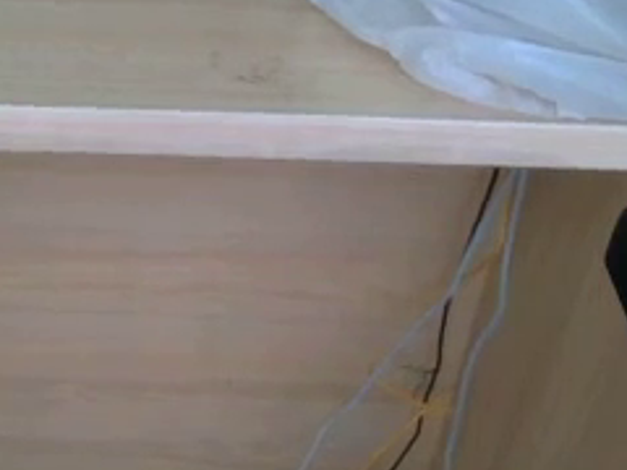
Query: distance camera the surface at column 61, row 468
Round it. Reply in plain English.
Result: The surface at column 61, row 468 lies at roughly 110 centimetres from the camera.
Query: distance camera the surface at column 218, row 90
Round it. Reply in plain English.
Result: The surface at column 218, row 90 lies at roughly 32 centimetres from the camera.
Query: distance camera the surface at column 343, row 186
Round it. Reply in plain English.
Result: The surface at column 343, row 186 lies at roughly 88 centimetres from the camera.
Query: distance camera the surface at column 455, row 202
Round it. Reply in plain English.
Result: The surface at column 455, row 202 lies at roughly 90 centimetres from the camera.
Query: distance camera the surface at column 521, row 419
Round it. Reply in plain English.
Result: The surface at column 521, row 419 lies at roughly 87 centimetres from the camera.
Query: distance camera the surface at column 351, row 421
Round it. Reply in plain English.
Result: The surface at column 351, row 421 lies at roughly 107 centimetres from the camera.
